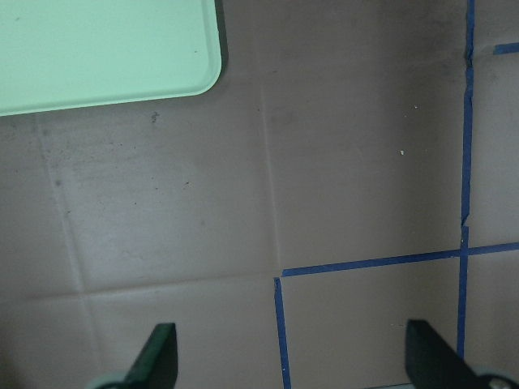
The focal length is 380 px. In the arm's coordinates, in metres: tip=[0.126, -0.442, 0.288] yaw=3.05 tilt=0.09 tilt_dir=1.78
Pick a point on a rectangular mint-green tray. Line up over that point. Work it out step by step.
Rectangular mint-green tray: at (73, 53)
Where the gripper would land: (266, 198)
Offset right in the picture ≈ -0.200 m
Offset up in the picture ≈ 0.165 m
Picture right, in the arm's axes = (cos(yaw), sin(yaw)) = (cos(3.05), sin(3.05)) = (-0.996, 0.091)
Picture up, in the arm's axes = (-sin(yaw), cos(yaw)) = (-0.091, -0.996)
Move = offset right × picture right + offset up × picture up = -0.200 × (-0.996, 0.091) + 0.165 × (-0.091, -0.996) = (0.184, -0.183) m
Target = tip + move = (0.126, -0.442) + (0.184, -0.183) = (0.310, -0.625) m
Length of the move = √(0.184² + (-0.183)²) = 0.260 m
Already lined up (within 0.02 m)? 0.260 ≥ 0.02, so no
